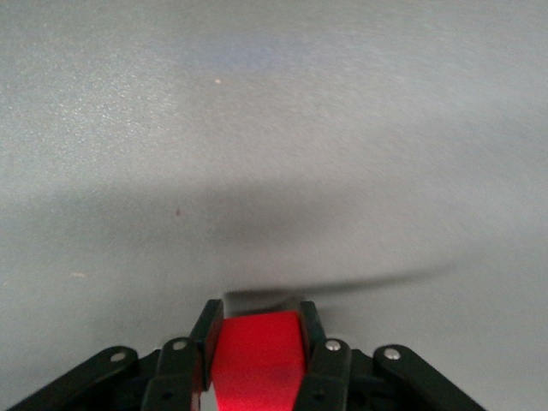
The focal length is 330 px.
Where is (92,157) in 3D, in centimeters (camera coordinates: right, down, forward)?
(-8.2, -2.2, 14.7)

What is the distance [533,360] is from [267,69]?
195 millimetres

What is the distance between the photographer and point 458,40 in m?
0.14

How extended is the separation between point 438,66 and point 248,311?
14.0 cm

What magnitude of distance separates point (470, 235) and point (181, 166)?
0.14 meters

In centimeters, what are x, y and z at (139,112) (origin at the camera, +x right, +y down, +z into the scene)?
(-5.9, -4.1, 14.3)

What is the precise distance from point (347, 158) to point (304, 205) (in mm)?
28

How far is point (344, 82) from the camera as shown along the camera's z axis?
0.461 feet

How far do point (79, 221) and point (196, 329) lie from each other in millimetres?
76

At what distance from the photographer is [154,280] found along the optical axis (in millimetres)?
159

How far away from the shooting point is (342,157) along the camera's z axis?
0.15 metres

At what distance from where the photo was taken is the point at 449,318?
16.3 cm

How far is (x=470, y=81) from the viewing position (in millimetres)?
141

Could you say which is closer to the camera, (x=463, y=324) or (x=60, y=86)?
(x=60, y=86)

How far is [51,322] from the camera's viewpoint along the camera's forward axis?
16.3 centimetres

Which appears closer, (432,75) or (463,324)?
(432,75)

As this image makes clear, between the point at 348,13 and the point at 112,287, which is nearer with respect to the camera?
the point at 348,13

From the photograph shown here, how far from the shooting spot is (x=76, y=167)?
148 mm

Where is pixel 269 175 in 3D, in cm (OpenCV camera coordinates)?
(-0.3, -1.4, 14.9)

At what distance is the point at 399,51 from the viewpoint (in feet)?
0.45

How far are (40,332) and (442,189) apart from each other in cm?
20.7
